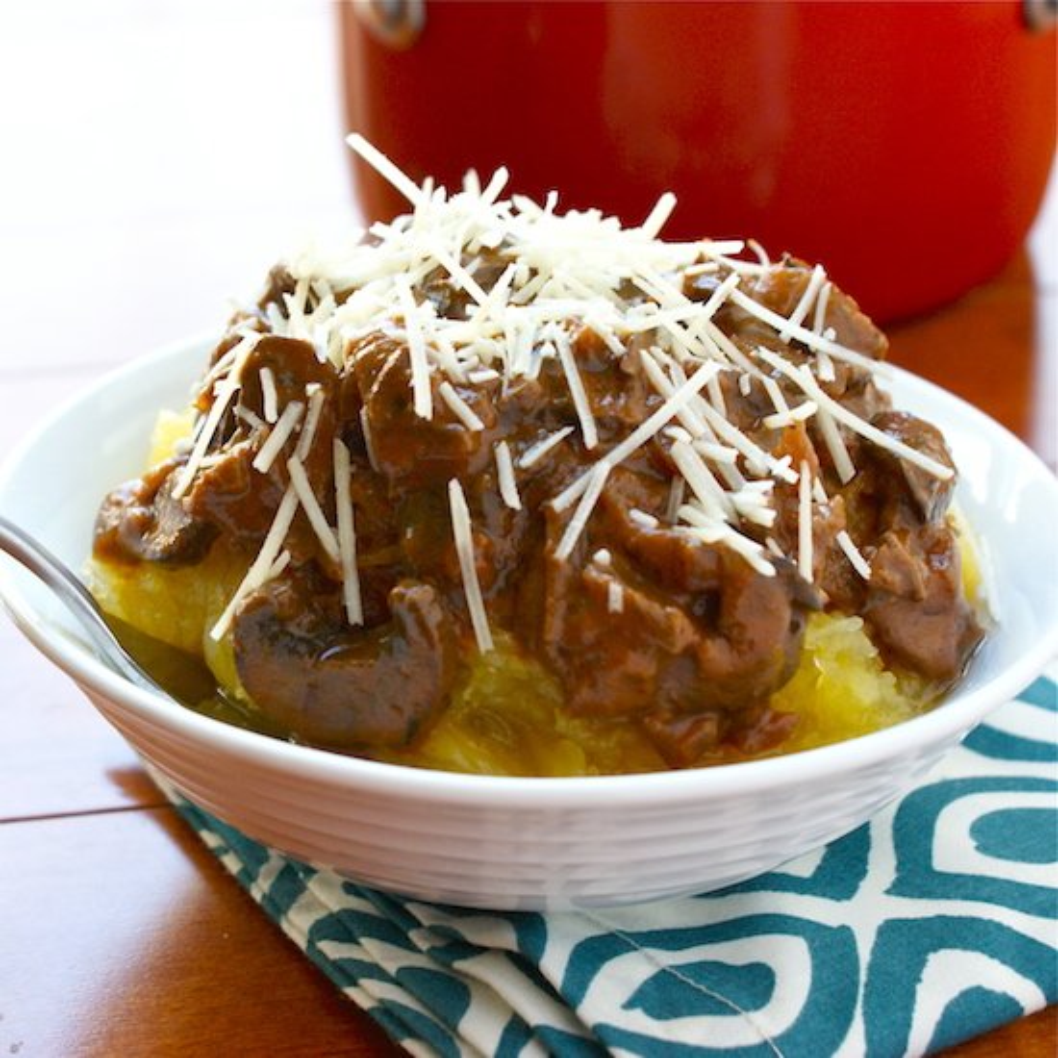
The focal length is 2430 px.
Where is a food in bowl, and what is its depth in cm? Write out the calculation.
Position in the image: (547, 503)
Opposite edges: (108, 495), (955, 526)
Apparent span = sqrt((955 - 108)^2 + (526 - 495)^2) = 848 px
True span: about 14.3 cm
Depth = focal length * true span / apparent span = 2430 * 14.3 / 848 = 41.0 cm
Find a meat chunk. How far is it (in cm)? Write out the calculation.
Position in the image: (922, 603)
Opposite edges: (906, 533), (937, 680)
Apparent span = sqrt((937 - 906)^2 + (680 - 533)^2) = 150 px
True span: about 2.6 cm
Depth = focal length * true span / apparent span = 2430 * 2.6 / 150 = 42.1 cm
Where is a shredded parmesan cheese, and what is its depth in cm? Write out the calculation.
Position in the image: (347, 535)
Opposite edges: (335, 437), (354, 624)
Apparent span = sqrt((354 - 335)^2 + (624 - 437)^2) = 188 px
True span: about 3.1 cm
Depth = focal length * true span / apparent span = 2430 * 3.1 / 188 = 40.1 cm
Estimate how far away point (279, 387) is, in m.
0.416
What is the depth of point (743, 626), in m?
0.397
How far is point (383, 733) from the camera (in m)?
0.402
